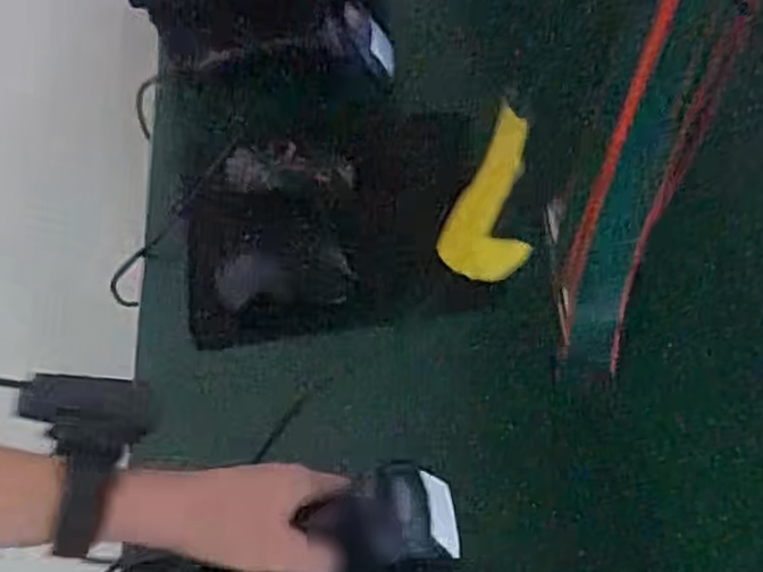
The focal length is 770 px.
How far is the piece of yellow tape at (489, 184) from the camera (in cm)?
35.2
